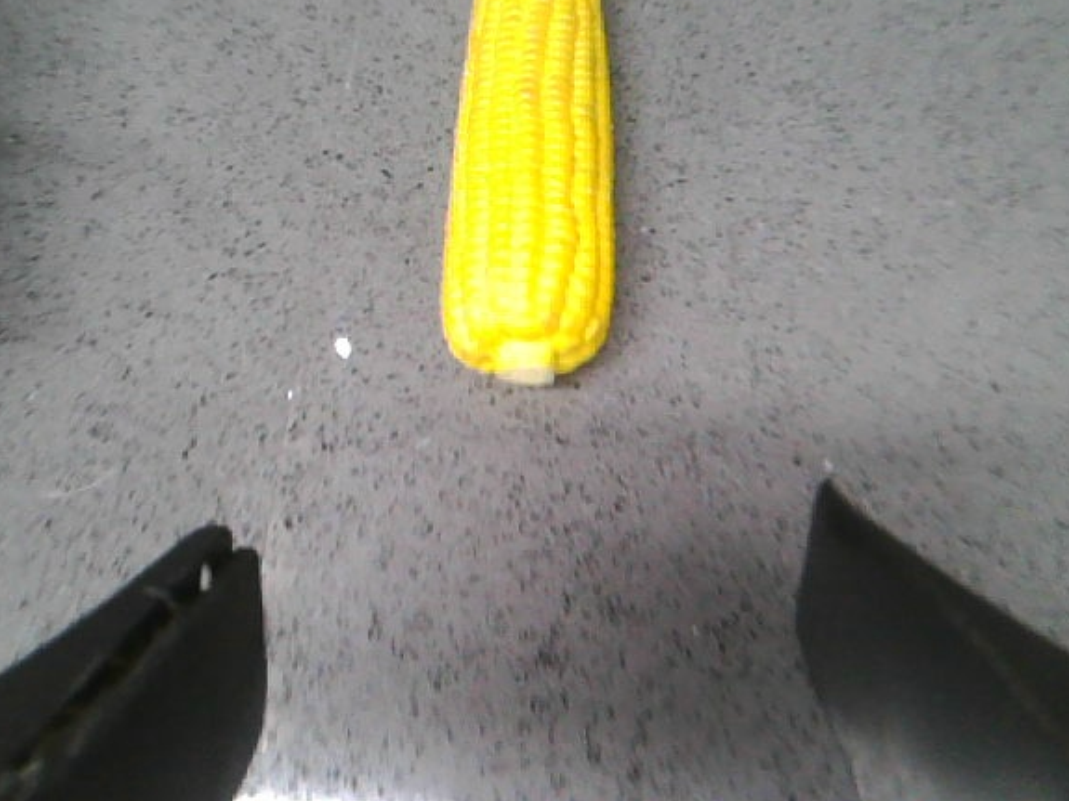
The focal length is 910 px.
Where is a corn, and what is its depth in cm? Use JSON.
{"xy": [528, 231], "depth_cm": 25.2}
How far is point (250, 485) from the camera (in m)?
0.272
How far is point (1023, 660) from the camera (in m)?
0.078
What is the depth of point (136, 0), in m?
0.333
